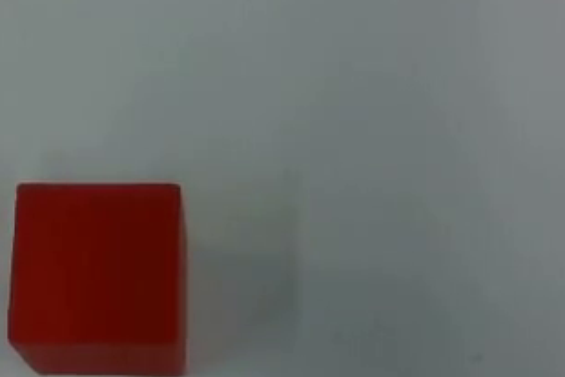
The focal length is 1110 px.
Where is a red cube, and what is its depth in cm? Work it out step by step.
Location: (97, 264)
Endpoints: (11, 280), (184, 280)
Apparent size = 184 - 11 = 173 px
Actual size ≈ 4.8 cm
Depth = focal length × actual size / apparent size = 1110 × 4.8 / 173 = 30.8 cm
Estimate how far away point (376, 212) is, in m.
0.360
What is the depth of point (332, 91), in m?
0.373
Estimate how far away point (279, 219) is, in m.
0.361
